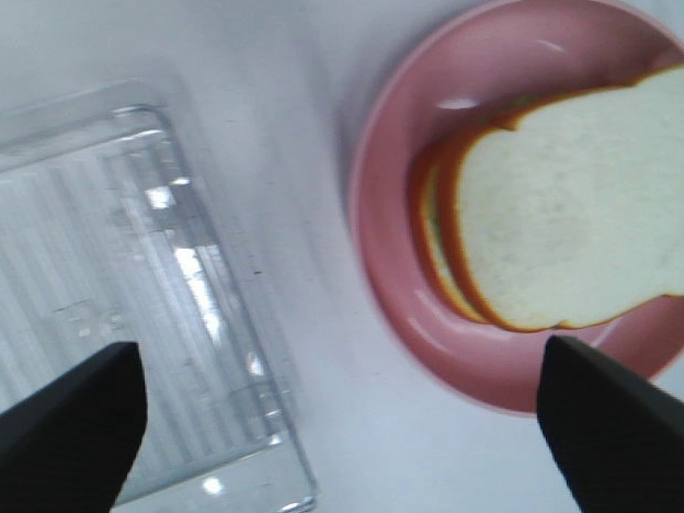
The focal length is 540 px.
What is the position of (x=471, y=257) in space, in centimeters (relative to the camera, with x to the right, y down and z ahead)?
(5.6, 0.0, 23.3)

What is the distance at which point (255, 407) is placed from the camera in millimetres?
285

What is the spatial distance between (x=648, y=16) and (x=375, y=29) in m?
0.127

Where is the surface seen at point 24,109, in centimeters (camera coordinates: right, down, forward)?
(-13.7, -6.4, 23.3)

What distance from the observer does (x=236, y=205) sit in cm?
26.0

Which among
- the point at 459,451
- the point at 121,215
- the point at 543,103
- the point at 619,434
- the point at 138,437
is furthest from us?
the point at 459,451

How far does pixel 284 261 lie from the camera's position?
27.1 centimetres

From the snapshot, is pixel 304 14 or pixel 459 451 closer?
pixel 304 14

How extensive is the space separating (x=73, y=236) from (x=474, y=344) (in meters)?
0.206

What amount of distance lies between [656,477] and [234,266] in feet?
0.691

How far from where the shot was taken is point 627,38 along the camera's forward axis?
0.864 feet

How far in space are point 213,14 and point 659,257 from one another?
0.229 metres

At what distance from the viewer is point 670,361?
0.950ft

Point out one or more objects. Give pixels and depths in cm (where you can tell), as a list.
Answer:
- clear tray (125, 303)
- pink plate (387, 236): 27.1 cm

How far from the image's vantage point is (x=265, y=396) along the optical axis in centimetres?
28.5

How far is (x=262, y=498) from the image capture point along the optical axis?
0.974 feet

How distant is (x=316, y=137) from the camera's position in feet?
0.855

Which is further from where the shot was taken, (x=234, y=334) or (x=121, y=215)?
(x=234, y=334)
